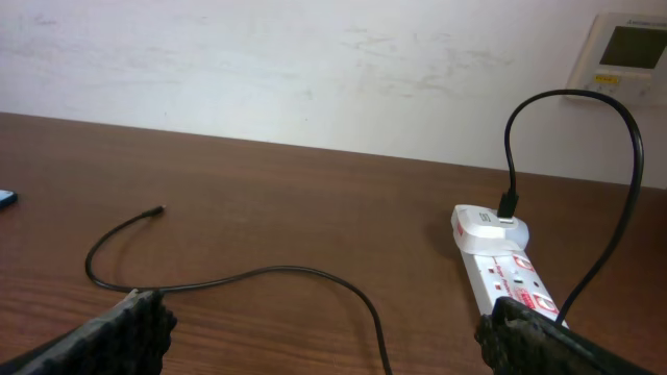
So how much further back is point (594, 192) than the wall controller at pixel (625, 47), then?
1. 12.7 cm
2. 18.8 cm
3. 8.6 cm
3. 8.6 cm
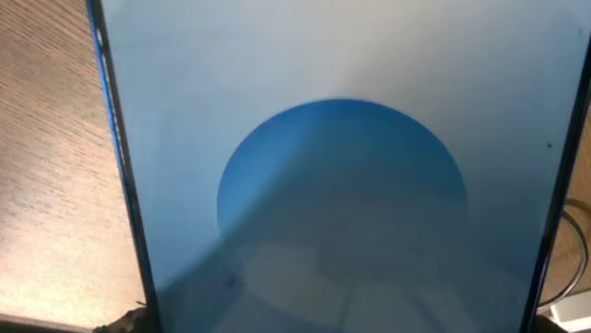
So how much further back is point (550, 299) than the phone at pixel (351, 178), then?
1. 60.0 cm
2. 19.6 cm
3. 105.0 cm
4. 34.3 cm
4. 34.3 cm
